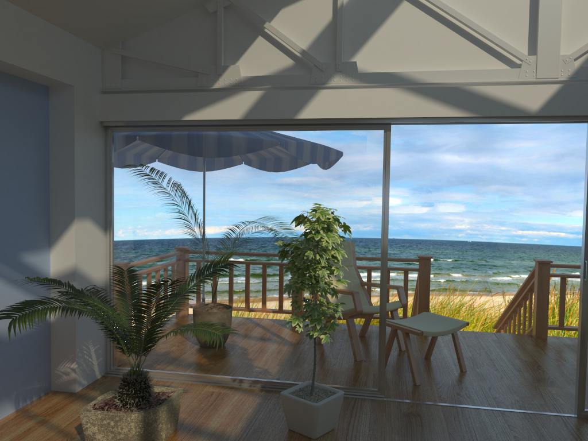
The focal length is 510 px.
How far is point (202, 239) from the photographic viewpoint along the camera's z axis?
3912 mm

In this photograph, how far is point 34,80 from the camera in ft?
11.3

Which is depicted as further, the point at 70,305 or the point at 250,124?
the point at 250,124

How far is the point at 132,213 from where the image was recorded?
4010 mm

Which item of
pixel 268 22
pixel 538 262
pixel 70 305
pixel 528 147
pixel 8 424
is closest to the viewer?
pixel 70 305

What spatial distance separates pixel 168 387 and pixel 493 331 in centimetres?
811

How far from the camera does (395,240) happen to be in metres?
10.1

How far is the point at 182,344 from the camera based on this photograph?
3.98 meters

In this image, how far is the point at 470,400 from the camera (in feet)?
12.0

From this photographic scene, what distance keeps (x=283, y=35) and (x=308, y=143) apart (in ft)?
2.57

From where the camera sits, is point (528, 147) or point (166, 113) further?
point (528, 147)

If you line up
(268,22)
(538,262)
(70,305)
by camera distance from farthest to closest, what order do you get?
(538,262), (268,22), (70,305)

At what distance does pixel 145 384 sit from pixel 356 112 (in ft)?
7.27

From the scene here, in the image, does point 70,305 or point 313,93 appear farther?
point 313,93

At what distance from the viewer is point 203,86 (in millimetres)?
3773

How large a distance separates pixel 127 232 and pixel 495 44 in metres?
3.02

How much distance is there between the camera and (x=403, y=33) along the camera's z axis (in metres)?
3.55

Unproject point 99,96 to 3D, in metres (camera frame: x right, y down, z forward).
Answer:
(-1.49, -0.94, 3.88)

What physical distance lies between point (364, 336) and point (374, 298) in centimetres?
29

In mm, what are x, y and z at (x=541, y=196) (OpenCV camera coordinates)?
(4561, -440, 9395)

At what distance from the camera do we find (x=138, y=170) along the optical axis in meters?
3.98

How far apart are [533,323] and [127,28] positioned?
4.82m

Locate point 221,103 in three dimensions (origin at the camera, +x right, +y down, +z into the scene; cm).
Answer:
(-53, -85, 371)
